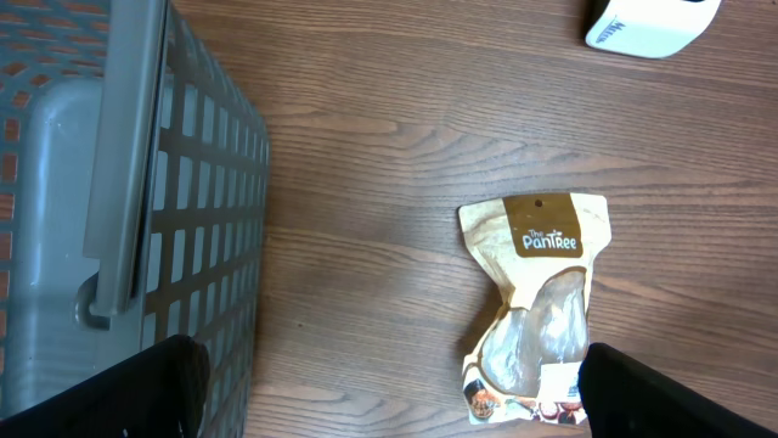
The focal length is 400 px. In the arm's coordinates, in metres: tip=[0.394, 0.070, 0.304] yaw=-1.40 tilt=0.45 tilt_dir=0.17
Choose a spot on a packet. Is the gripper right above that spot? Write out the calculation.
Packet: at (536, 235)
Spot straight below the gripper: (389, 250)
Gap right in the image ≈ 0.139 m
Gap up in the image ≈ 0.019 m
Image right, in the arm's axes = (cos(yaw), sin(yaw)) = (cos(-1.40), sin(-1.40)) = (0.170, -0.985)
Image up, in the arm's axes = (-sin(yaw), cos(yaw)) = (0.985, 0.170)
Move = gap right × image right + gap up × image up = 0.139 × (0.170, -0.985) + 0.019 × (0.985, 0.170) = (0.042, -0.134) m
New position = tip + move = (0.394, 0.070) + (0.042, -0.134) = (0.436, -0.064) m
Length of the move = √(0.042² + (-0.134)²) = 0.140 m
Lined up (within 0.02 m)? 0.140 ≥ 0.02, so no
